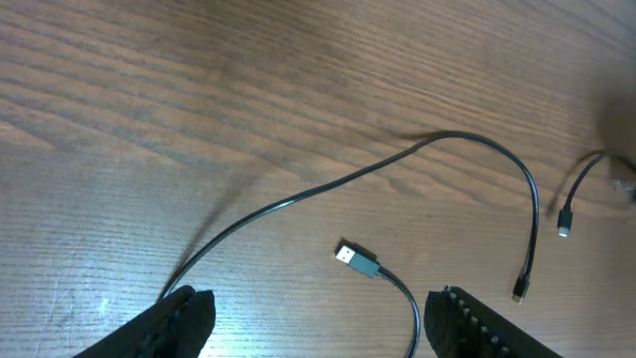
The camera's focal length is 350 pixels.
Query: Tell me the distance from the camera to the spot at pixel (272, 42).
Options: 87.9 cm | 13.8 cm | 25.6 cm | 47.5 cm
Result: 25.6 cm
Query: distance from camera to the spot at pixel (263, 290)?
Options: 13.7 cm | 26.6 cm | 100.1 cm | 51.6 cm
Result: 26.6 cm
Query: Depth-wise, which is further back, the spot at pixel (353, 311) or the spot at pixel (496, 309)?
Options: the spot at pixel (496, 309) | the spot at pixel (353, 311)
Result: the spot at pixel (496, 309)
Query: Find the distance between the spot at pixel (263, 290) and the spot at pixel (272, 42).
Options: 27.7 cm | 18.6 cm
Result: 18.6 cm
Query: Camera-to-spot at pixel (370, 310) range?
Options: 14.5 cm | 30.1 cm
Result: 30.1 cm
Query: How far does the spot at pixel (281, 311) lie from the point of view of this shot?
Options: 14.9 cm | 27.3 cm | 49.9 cm
Result: 27.3 cm
